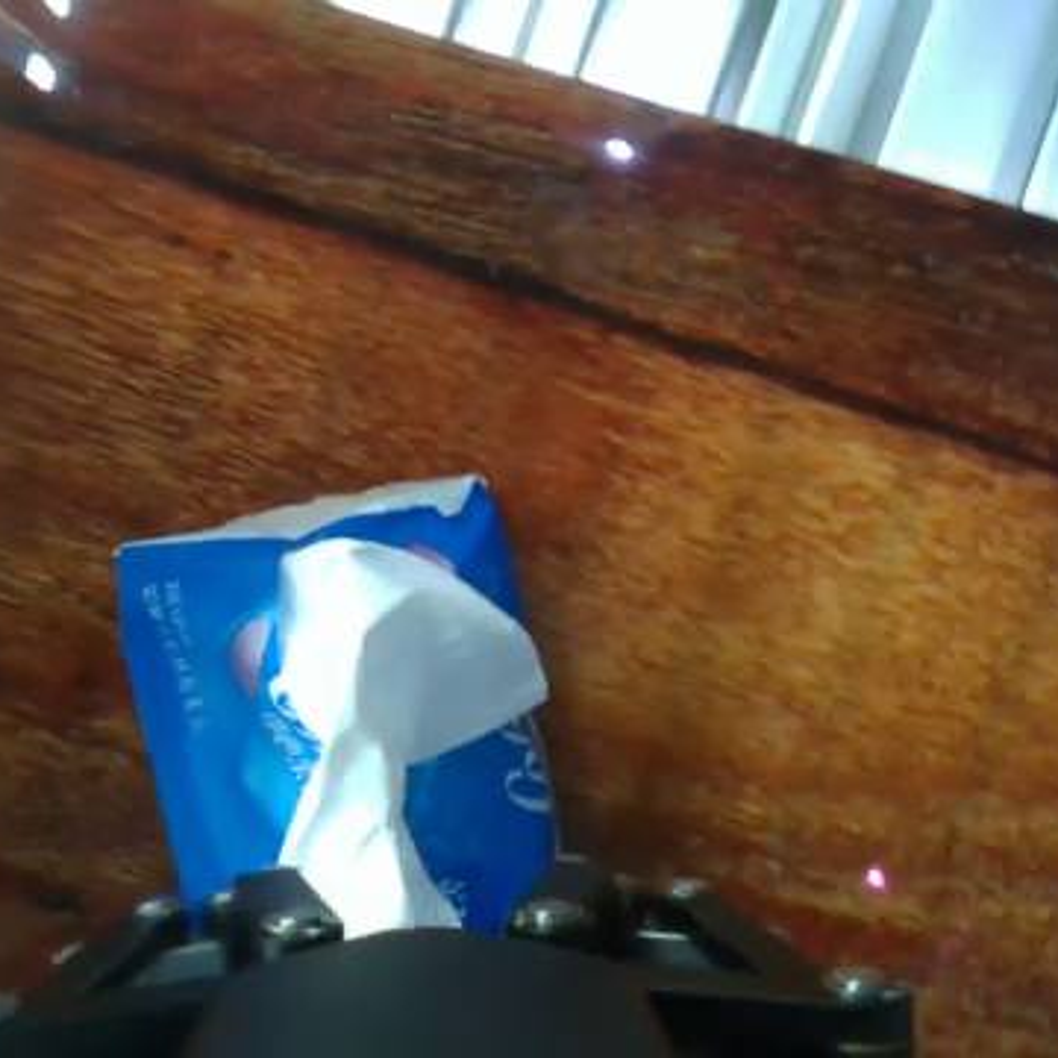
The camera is 36.5 cm above the table.
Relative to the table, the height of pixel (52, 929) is 0.0 cm.
